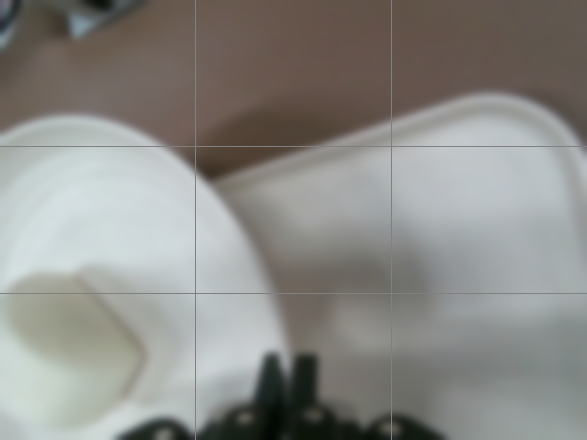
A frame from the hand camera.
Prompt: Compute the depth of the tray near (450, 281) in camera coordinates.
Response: about 6.7 inches

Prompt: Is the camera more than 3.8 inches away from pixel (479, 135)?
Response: yes

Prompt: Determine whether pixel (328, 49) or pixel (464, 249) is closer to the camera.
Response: pixel (464, 249)

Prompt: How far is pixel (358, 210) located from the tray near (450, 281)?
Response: about 1.8 inches

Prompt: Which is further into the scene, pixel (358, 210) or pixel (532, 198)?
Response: pixel (358, 210)

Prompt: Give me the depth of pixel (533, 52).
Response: about 6.2 inches

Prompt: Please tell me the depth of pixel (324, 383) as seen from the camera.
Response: about 7.8 inches

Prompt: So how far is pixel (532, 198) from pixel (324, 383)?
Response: about 4.5 inches

